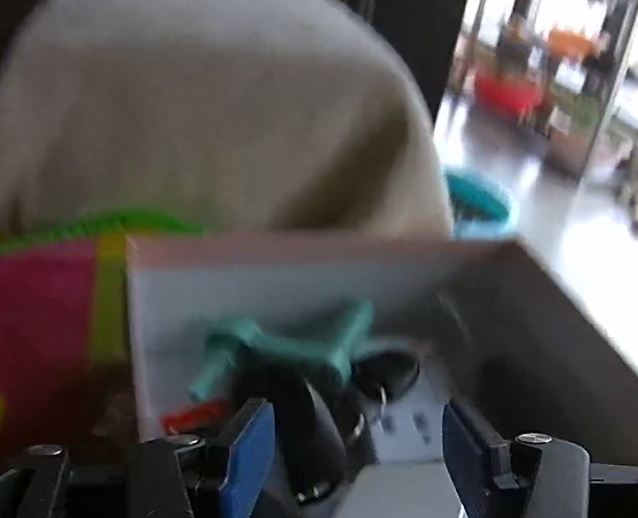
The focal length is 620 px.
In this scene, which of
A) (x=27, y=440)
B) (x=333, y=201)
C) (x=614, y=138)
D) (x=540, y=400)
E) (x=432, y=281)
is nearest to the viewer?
(x=27, y=440)

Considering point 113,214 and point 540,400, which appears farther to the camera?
point 113,214

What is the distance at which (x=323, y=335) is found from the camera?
27.8cm

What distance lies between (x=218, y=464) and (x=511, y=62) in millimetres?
2865

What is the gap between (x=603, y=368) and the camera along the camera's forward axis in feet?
0.827

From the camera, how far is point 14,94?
31.8 cm

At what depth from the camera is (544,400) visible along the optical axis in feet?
0.878

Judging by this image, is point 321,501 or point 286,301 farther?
point 286,301

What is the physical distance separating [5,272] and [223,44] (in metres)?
0.181

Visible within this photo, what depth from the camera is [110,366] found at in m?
0.278

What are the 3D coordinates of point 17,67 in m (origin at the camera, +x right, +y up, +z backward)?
(-0.171, 0.108, -0.312)

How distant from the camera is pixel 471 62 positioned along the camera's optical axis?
9.505 ft

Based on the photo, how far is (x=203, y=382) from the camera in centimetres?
26.0

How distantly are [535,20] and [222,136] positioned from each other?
2780 mm

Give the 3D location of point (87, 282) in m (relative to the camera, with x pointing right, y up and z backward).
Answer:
(-0.127, -0.013, -0.326)

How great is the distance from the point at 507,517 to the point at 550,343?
0.683ft

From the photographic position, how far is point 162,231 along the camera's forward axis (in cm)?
38.0

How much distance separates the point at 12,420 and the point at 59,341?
55mm

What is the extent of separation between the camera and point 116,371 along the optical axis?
276 mm

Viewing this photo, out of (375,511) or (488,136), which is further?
(488,136)

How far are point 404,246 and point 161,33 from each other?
18.7cm

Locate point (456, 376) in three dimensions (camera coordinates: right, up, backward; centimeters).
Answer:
(6.4, -5.5, -28.4)

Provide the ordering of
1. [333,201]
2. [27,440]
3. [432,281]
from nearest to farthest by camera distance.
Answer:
[27,440] < [432,281] < [333,201]
